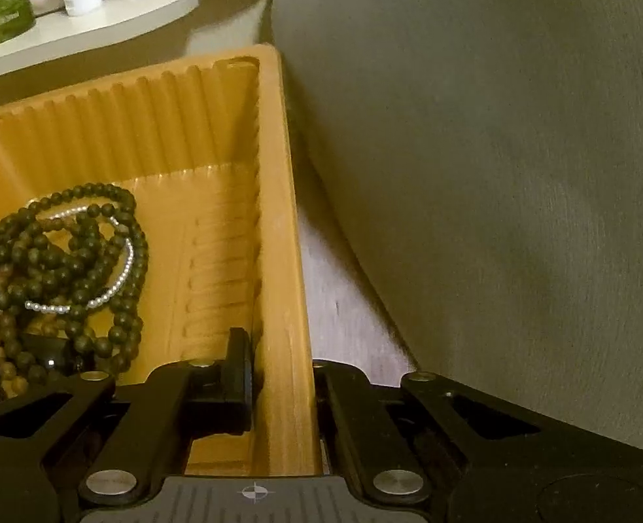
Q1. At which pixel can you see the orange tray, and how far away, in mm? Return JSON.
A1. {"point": [189, 85], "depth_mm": 263}

